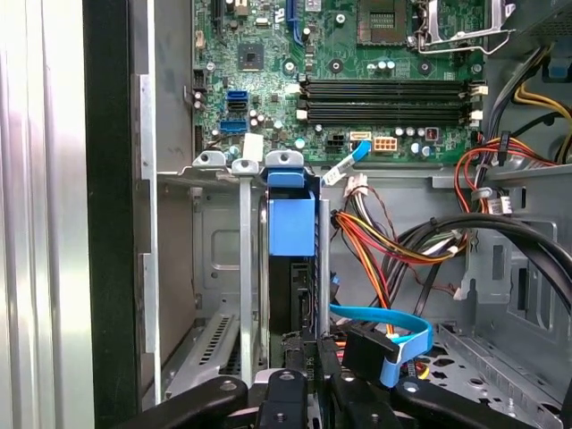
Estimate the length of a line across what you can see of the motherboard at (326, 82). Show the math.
Actual span ≈ 23.7 cm
Edge pixels: (193, 82), (478, 82)
Span in the image = 478 - 193 = 285 px
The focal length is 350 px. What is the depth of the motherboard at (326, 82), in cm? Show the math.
Distance = focal length * actual span / span in the image = 350 * 23.7 / 285 = 29.1 cm
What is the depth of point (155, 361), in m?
0.16
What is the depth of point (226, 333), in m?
0.27
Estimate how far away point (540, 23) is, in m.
0.25
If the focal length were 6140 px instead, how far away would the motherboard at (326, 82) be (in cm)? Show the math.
Distance = focal length * actual span / span in the image = 6140 * 23.7 / 285 = 510.6 cm
